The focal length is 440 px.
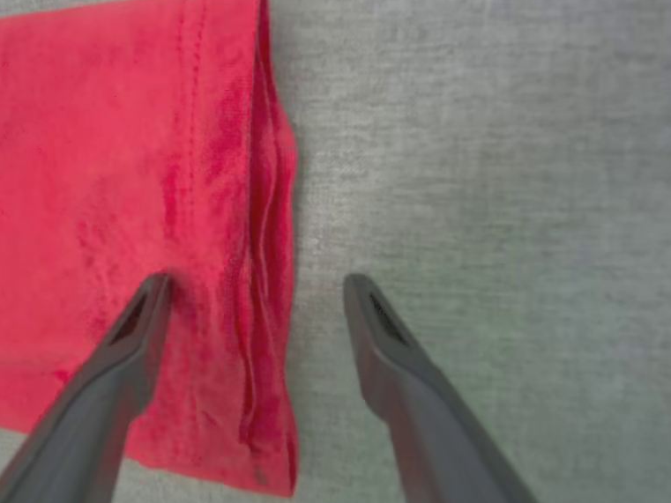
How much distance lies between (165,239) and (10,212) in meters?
0.051

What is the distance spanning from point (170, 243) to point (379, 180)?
0.055m

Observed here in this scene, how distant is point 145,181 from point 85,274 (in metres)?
0.033

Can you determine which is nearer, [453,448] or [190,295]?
[453,448]

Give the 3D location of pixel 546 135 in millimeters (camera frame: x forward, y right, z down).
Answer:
(110, 48, -27)

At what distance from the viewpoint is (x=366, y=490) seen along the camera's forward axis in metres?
0.121

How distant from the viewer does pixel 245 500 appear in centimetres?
12.4

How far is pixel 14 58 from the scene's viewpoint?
0.325 ft

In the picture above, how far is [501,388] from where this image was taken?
11.6cm

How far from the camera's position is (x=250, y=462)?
0.117 metres

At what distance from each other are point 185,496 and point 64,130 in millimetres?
114

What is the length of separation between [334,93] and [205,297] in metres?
0.061

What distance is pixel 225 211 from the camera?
3.84 inches

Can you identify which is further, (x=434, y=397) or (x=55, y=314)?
(x=55, y=314)

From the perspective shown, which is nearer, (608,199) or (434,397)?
(434,397)

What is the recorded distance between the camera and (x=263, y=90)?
100 millimetres

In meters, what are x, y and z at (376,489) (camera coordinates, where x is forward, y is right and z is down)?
(0.121, 0.011, 0.065)

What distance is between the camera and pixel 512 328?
4.49 inches

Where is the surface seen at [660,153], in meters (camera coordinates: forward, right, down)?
(0.110, 0.072, -0.022)

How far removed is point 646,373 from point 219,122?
0.116m

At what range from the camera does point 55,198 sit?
0.106 meters
